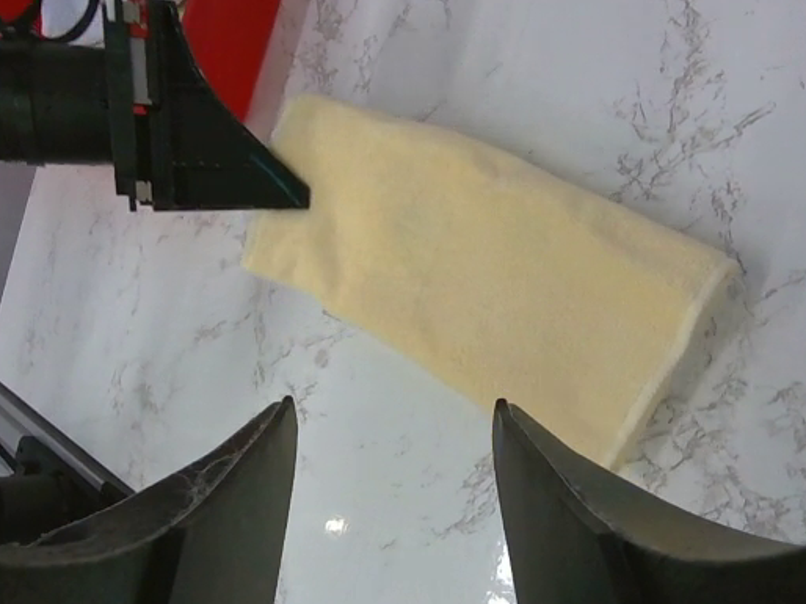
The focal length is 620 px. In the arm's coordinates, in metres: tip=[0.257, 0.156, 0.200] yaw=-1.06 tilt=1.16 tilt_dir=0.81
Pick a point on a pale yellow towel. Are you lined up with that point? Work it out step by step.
Pale yellow towel: pixel (533, 291)
Going straight down, the gripper lands at: (598, 432)
Error right in the picture ≈ -0.026 m
Error up in the picture ≈ 0.071 m
Picture right, in the arm's axes = (cos(yaw), sin(yaw)) = (cos(-1.06), sin(-1.06)) = (0.489, -0.872)
Picture up, in the arm's axes = (-sin(yaw), cos(yaw)) = (0.872, 0.489)
Move = error right · picture right + error up · picture up = -0.026 · (0.489, -0.872) + 0.071 · (0.872, 0.489) = (0.049, 0.057) m
Target = tip + move = (0.257, 0.156) + (0.049, 0.057) = (0.306, 0.213) m
Length of the move = √(0.049² + 0.057²) = 0.075 m
Lined up (within 0.02 m)? 0.075 ≥ 0.02, so no
